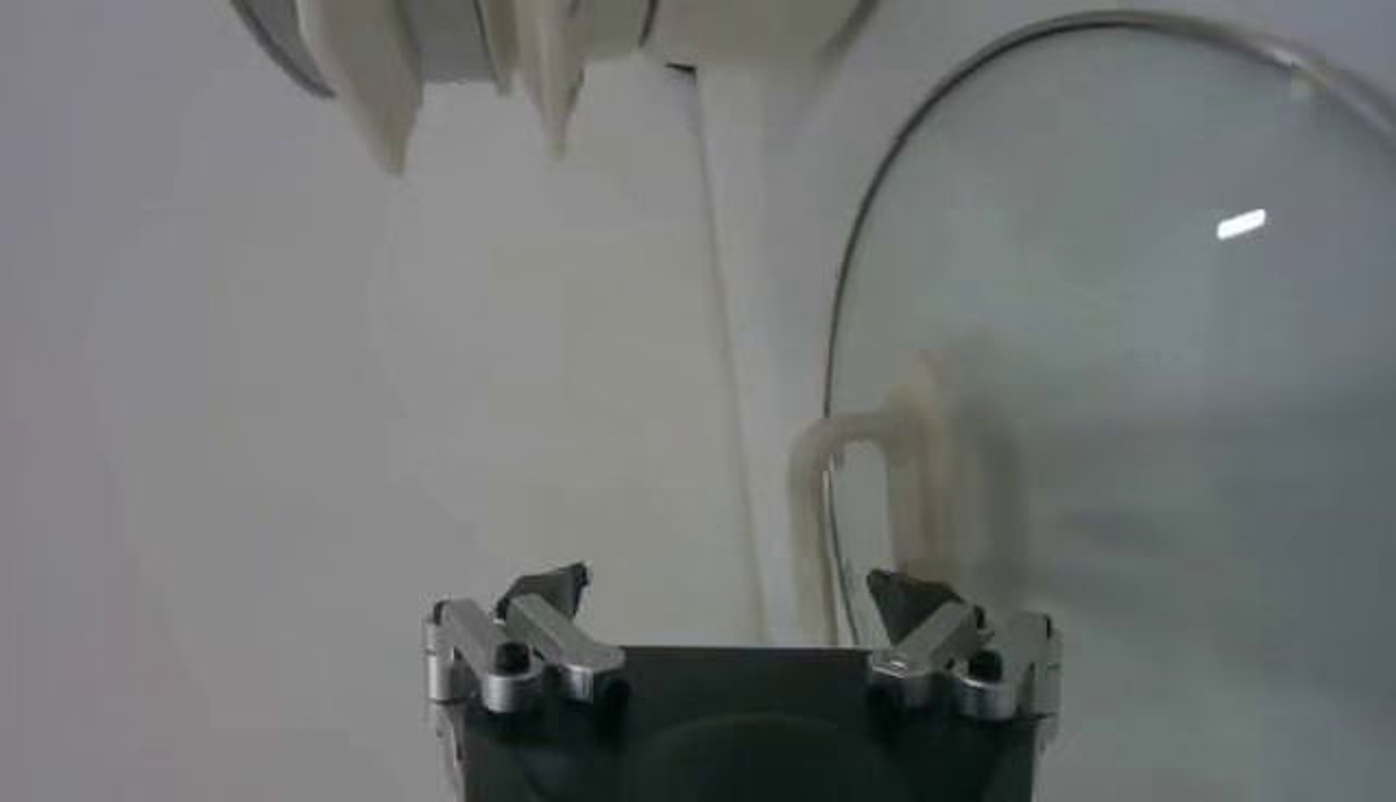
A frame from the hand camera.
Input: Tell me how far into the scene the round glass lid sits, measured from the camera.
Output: 166 mm
